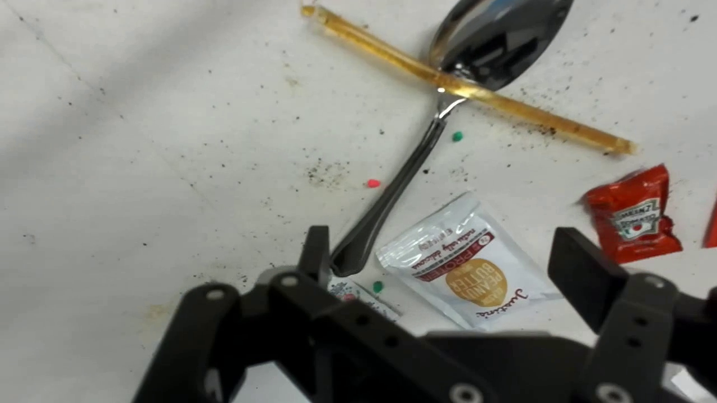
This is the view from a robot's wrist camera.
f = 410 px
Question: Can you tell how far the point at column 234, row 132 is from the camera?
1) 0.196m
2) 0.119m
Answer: 1

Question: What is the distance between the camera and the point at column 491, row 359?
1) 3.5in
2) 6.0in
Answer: 1

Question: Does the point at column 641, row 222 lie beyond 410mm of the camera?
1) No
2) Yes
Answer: 1

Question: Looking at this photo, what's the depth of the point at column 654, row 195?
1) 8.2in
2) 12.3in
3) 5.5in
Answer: 1

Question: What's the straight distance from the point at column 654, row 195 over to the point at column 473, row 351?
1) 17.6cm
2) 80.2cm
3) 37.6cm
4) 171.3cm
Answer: 1

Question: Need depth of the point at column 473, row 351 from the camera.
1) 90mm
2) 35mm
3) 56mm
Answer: 1

